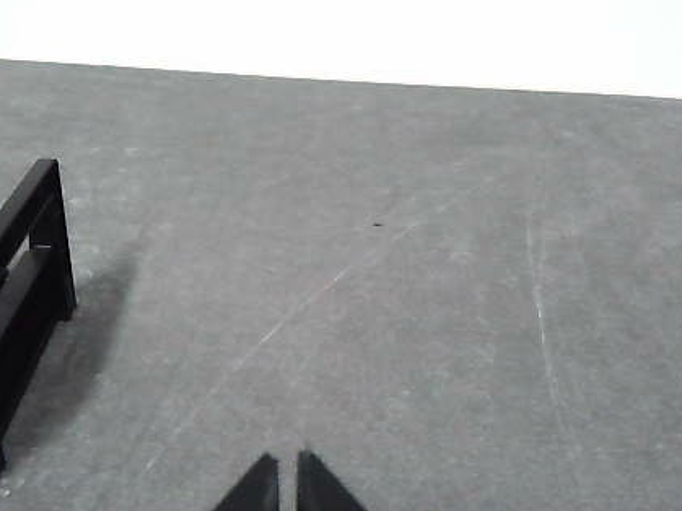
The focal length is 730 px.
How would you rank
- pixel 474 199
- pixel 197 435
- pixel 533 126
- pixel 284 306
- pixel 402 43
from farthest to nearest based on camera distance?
pixel 402 43, pixel 533 126, pixel 474 199, pixel 284 306, pixel 197 435

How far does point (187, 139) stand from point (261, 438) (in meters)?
0.321

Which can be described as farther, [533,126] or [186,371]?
[533,126]

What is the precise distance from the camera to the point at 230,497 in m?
0.101

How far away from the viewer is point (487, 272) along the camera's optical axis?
0.423 m

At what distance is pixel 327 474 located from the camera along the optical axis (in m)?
0.111

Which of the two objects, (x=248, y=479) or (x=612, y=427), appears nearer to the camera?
(x=248, y=479)

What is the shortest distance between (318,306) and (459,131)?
30.0 cm

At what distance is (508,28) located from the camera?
0.695 metres

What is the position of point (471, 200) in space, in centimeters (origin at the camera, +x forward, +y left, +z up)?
(50.5, -8.7, 3.6)

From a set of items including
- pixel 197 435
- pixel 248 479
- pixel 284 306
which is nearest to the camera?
pixel 248 479

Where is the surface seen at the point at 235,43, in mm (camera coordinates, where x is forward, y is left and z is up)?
(690, 99, 197)

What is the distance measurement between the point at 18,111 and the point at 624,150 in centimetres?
48.2

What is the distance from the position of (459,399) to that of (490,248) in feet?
0.482

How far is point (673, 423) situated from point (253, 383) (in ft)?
0.597

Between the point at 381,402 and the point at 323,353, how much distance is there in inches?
1.61

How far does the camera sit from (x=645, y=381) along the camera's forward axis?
350 millimetres

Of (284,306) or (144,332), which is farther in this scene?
(284,306)

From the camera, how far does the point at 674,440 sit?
316mm

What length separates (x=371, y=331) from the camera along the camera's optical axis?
14.27 inches

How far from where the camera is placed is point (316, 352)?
34.3 centimetres

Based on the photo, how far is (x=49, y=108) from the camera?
58.4 cm

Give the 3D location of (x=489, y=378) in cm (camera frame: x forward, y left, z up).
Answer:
(33.9, -6.8, -5.6)
